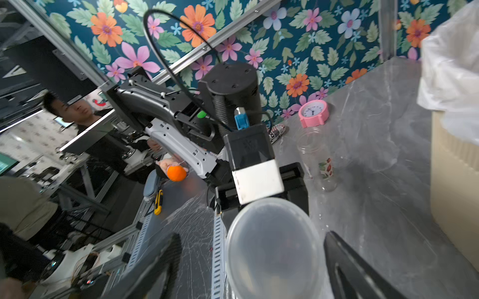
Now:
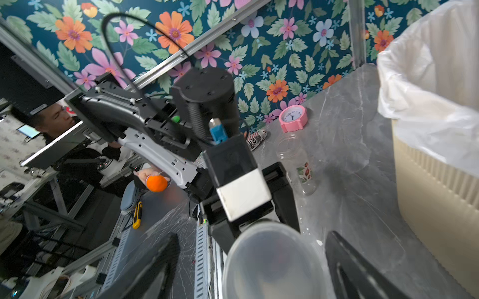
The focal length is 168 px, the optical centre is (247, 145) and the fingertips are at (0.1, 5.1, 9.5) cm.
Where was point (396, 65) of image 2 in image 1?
[445, 50]
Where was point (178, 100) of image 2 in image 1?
[205, 93]
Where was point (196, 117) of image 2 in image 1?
[221, 109]
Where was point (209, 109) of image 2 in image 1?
[233, 102]
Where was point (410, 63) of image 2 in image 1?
[459, 49]
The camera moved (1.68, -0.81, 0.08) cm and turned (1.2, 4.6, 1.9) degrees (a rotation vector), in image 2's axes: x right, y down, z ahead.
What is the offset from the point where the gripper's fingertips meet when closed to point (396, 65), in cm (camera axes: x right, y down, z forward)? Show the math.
Same point in image 1: (445, 50)
Lens distortion: small, but non-square pixels can throw off triangulation
Depth ≈ 17.7 cm
Right of the camera ≈ 15.7 cm
Down from the camera ≈ -8.0 cm
From the fingertips = (right, down, depth) - fingertips = (15.7, -8.0, 17.7) - (0.1, 5.1, 9.5) = (15.6, -13.1, 8.2) cm
If I closed now, would that point be between the fingertips? no
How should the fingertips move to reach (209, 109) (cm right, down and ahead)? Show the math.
Same point in image 1: (233, 102)
Lens distortion: small
Without the rotation = (233, 102) rotated by (-1.2, -4.6, -1.9) degrees = (218, 106)
Parallax in x = 218 - 209 = 9 px, too small to triangulate
Depth ≈ 17.1 cm
Right of the camera ≈ -3.8 cm
Down from the camera ≈ -3.4 cm
From the fingertips = (right, down, depth) - fingertips = (-3.8, -3.4, 17.1) - (0.1, 5.1, 9.5) = (-3.9, -8.5, 7.6) cm
If I closed now, would that point be between the fingertips? no
